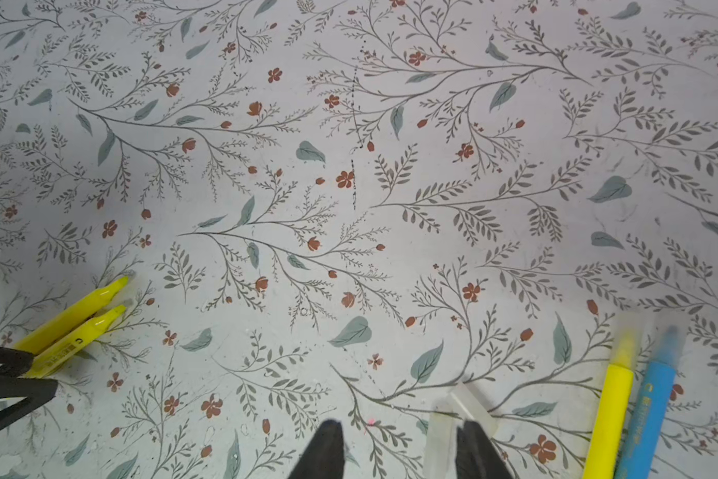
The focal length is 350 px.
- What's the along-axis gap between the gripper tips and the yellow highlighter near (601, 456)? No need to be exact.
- 3 inches.
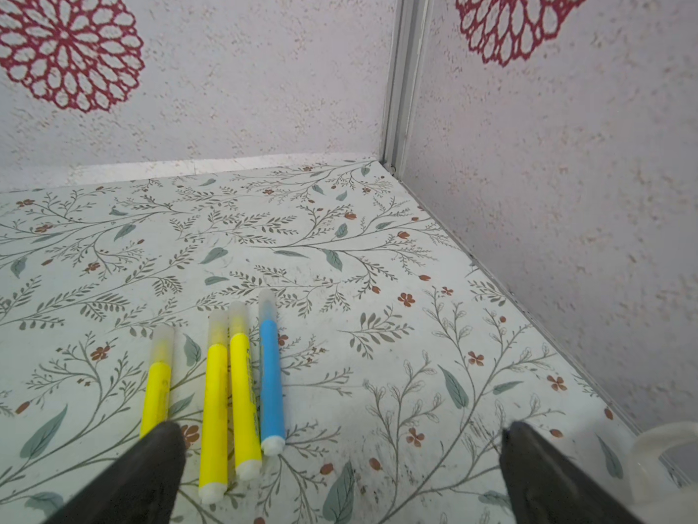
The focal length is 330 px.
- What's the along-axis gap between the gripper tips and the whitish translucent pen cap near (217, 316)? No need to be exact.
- 7 inches.
